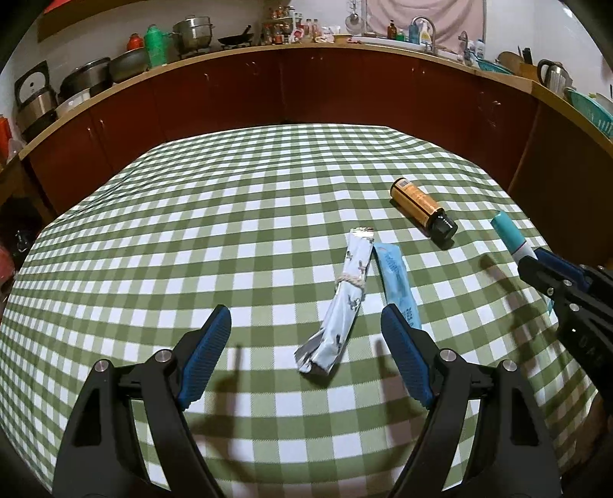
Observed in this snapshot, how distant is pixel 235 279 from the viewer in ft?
0.53

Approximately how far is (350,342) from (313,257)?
69mm

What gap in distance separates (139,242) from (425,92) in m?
1.67

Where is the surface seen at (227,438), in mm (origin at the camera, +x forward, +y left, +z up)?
(93, 43, -103)

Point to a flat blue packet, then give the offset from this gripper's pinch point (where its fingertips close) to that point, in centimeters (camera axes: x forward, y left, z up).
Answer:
[396, 283], offset (0.9, -5.6, 1.3)

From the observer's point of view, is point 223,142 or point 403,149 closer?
point 403,149

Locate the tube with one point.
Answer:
(512,239)

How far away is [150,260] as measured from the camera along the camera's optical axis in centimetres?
17.8

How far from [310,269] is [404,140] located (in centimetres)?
29.7

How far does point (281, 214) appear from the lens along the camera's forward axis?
8.14 inches

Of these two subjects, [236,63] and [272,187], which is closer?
[272,187]

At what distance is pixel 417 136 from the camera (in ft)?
4.63

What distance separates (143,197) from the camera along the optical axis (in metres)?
0.25

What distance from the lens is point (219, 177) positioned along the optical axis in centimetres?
26.1

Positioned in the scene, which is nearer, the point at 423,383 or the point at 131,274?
the point at 423,383

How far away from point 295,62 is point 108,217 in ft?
5.86

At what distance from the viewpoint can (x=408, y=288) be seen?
0.429 ft

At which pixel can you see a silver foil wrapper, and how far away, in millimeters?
(340, 306), 127 millimeters

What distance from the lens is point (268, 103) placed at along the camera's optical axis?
1.54 meters

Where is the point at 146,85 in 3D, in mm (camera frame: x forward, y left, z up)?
(720, 765, 772)

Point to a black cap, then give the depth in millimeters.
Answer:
(442,226), 167 millimeters
